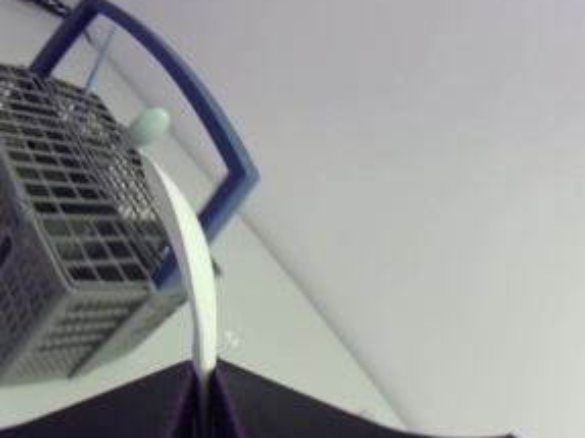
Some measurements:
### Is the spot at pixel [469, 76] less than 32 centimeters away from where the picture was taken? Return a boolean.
false

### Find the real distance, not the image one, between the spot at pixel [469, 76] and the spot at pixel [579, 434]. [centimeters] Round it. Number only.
61

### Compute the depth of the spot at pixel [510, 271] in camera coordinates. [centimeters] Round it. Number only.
66

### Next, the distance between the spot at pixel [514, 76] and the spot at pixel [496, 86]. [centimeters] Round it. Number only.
4

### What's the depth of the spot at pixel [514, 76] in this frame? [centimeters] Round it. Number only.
64

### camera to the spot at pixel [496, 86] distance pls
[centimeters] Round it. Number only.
65

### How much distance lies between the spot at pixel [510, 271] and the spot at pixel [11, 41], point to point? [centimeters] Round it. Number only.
86

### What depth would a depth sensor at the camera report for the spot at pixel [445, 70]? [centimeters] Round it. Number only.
67

